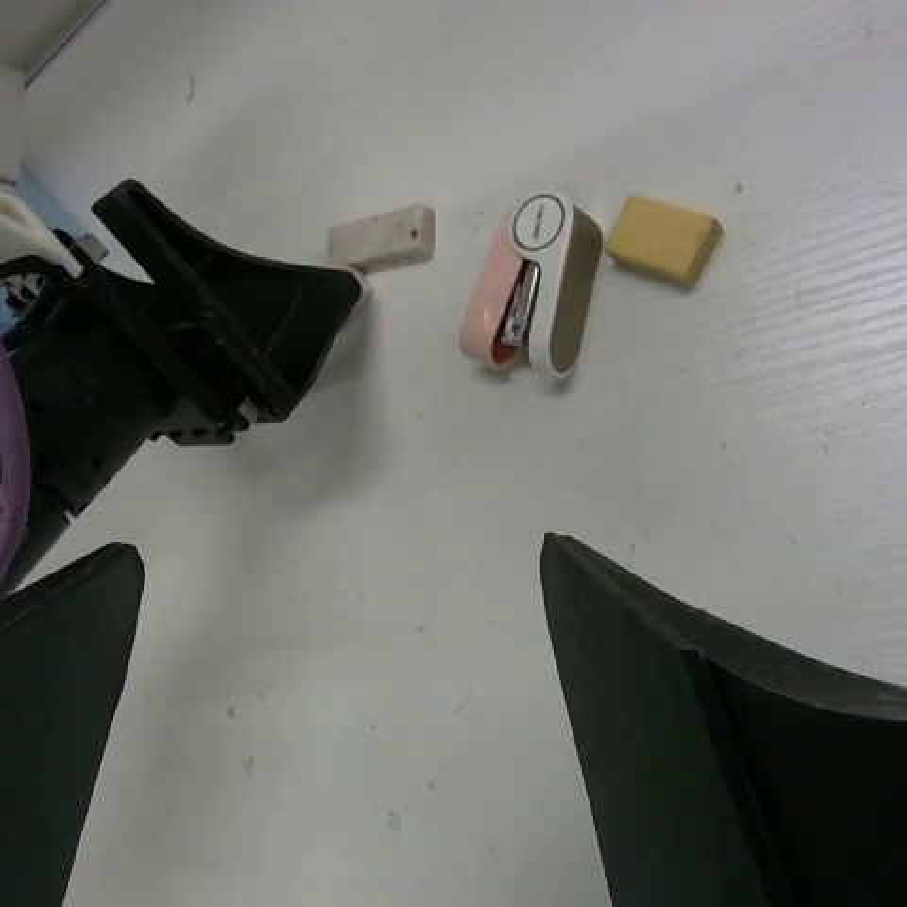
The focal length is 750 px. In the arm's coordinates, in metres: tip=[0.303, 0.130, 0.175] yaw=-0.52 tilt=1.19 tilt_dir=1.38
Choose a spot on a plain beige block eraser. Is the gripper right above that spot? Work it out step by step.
Plain beige block eraser: at (667, 240)
Spot straight below the gripper: (627, 575)
Offset right in the image ≈ 0.031 m
Offset up in the image ≈ 0.110 m
Image right, in the arm's axes = (cos(yaw), sin(yaw)) = (cos(-0.52), sin(-0.52)) = (0.868, -0.497)
Image up, in the arm's axes = (-sin(yaw), cos(yaw)) = (0.497, 0.868)
Move = offset right × image right + offset up × image up = 0.031 × (0.868, -0.497) + 0.110 × (0.497, 0.868) = (0.082, 0.080) m
New position = tip + move = (0.303, 0.130) + (0.082, 0.080) = (0.385, 0.210) m
Length of the move = √(0.082² + 0.080²) = 0.115 m
Lined up (within 0.02 m)? 0.115 ≥ 0.02, so no
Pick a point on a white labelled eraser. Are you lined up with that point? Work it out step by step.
White labelled eraser: at (397, 237)
Spot straight below the gripper: (627, 575)
Offset right in the image ≈ -0.081 m
Offset up in the image ≈ 0.148 m
Image right, in the arm's axes = (cos(yaw), sin(yaw)) = (cos(-0.52), sin(-0.52)) = (0.868, -0.497)
Image up, in the arm's axes = (-sin(yaw), cos(yaw)) = (0.497, 0.868)
Move = offset right × image right + offset up × image up = -0.081 × (0.868, -0.497) + 0.148 × (0.497, 0.868) = (0.003, 0.169) m
New position = tip + move = (0.303, 0.130) + (0.003, 0.169) = (0.306, 0.299) m
Length of the move = √(0.003² + 0.169²) = 0.169 m
Lined up (within 0.02 m)? 0.169 ≥ 0.02, so no
